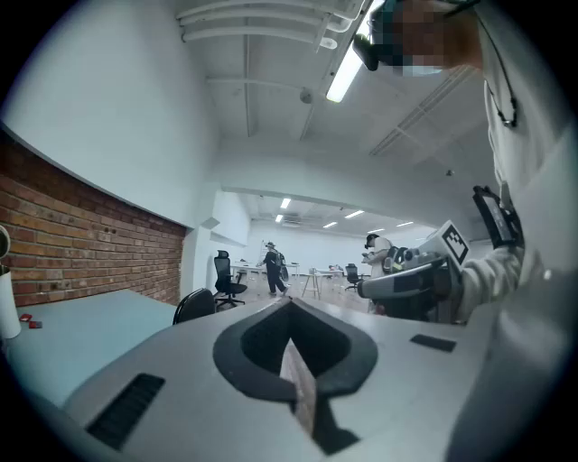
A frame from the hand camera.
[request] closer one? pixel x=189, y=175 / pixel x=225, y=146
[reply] Pixel x=189, y=175.
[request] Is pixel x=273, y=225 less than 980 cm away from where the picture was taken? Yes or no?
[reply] Yes.
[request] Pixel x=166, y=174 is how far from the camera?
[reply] Approx. 95 cm.
